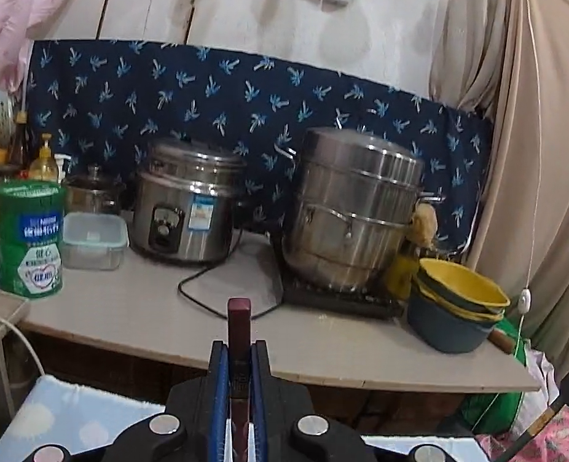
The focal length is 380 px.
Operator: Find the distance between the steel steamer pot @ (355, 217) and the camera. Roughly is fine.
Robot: about 28 in
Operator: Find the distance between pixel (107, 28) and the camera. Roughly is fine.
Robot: about 38 in
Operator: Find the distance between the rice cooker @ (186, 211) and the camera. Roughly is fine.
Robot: about 30 in
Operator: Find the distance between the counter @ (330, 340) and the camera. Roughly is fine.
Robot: about 27 in
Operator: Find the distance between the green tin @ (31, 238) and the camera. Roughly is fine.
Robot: about 19 in
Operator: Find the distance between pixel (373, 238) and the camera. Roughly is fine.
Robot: about 29 in
